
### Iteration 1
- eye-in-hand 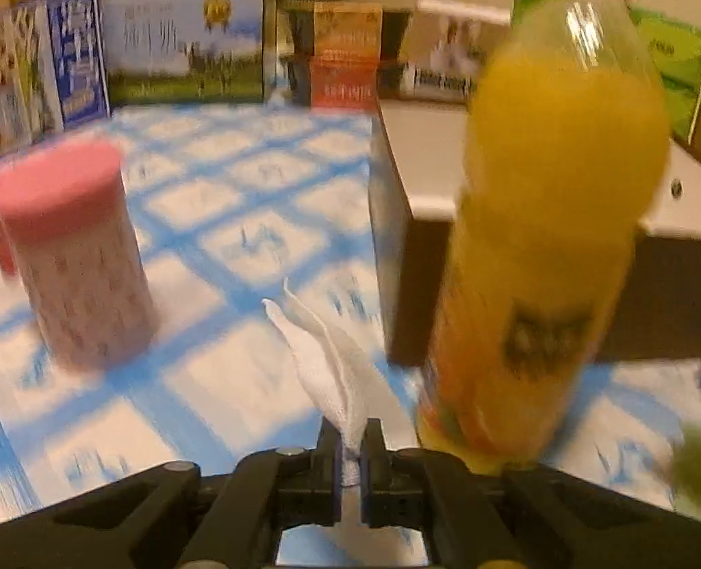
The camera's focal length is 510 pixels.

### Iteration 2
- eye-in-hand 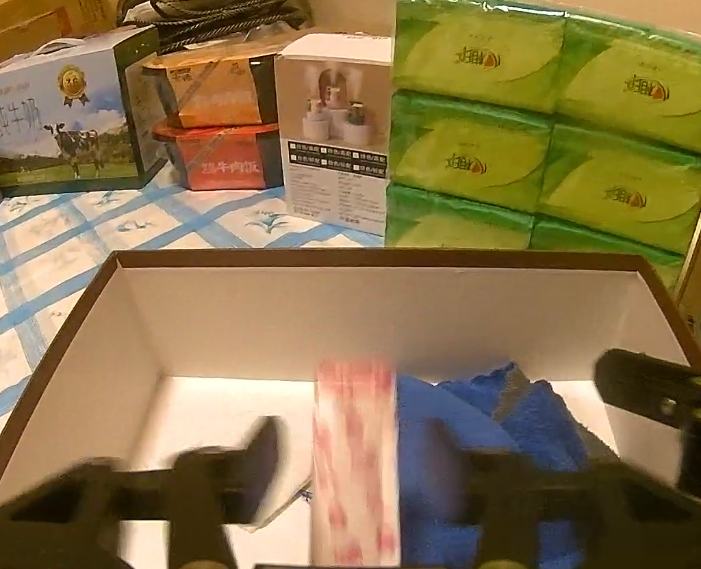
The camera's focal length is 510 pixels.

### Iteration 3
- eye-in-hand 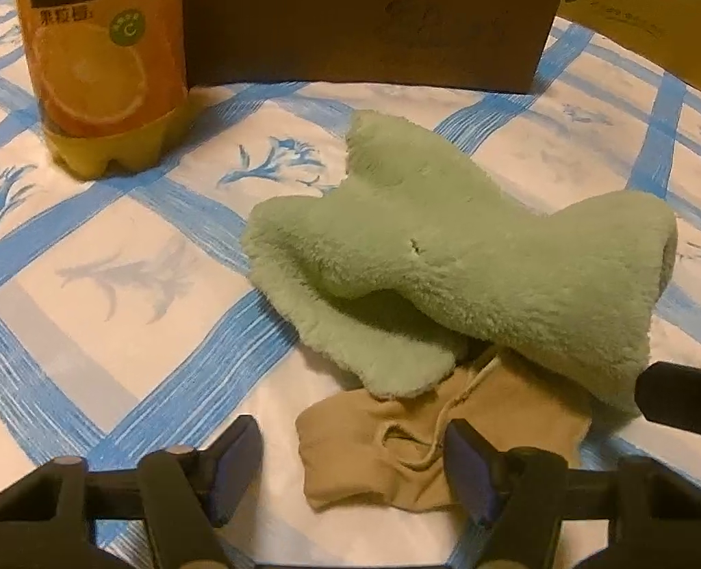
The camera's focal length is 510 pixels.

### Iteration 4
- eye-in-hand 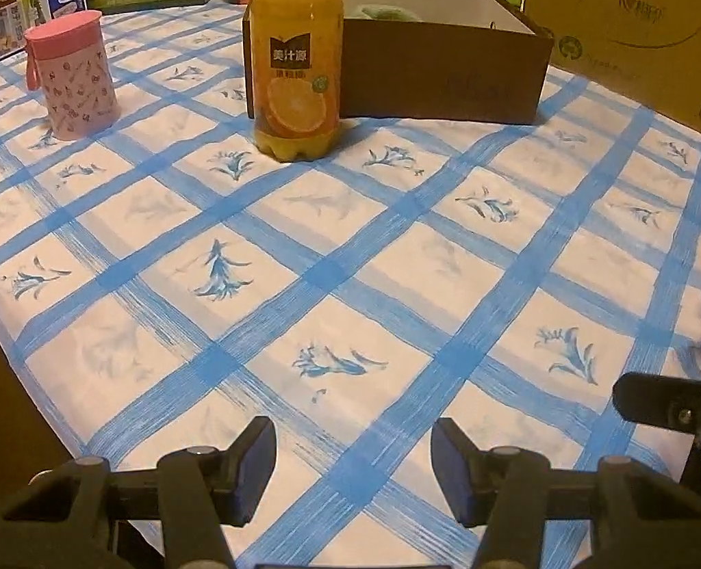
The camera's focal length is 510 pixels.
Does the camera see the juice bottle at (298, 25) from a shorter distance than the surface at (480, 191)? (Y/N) Y.
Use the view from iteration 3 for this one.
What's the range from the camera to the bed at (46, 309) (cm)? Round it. Estimated at 19 centimeters.
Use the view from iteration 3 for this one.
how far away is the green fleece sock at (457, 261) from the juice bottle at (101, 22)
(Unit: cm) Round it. Approximately 18 centimeters.
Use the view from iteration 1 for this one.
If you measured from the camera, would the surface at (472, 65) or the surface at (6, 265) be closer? The surface at (6, 265) is closer.
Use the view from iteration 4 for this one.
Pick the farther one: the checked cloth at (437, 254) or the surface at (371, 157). The surface at (371, 157), by depth.
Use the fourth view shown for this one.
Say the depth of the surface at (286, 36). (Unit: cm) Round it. Roughly 41 centimeters from the viewpoint.
